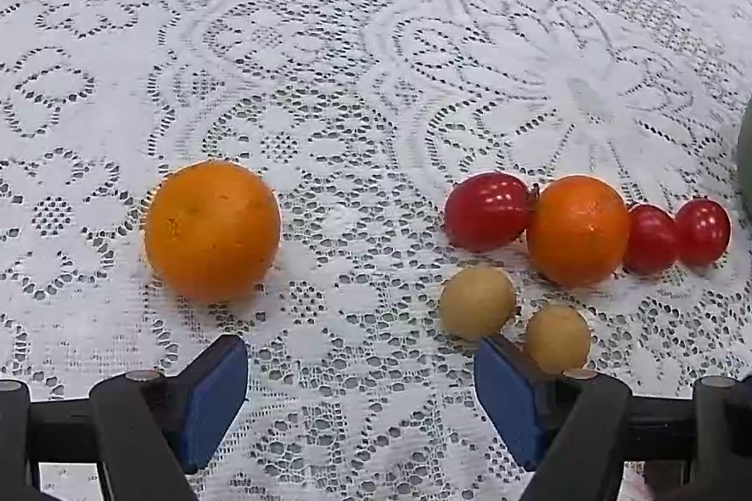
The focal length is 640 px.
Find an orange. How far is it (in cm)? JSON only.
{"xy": [213, 231], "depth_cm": 19.1}
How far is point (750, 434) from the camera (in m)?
0.078
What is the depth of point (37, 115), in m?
0.246
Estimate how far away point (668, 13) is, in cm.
46.0
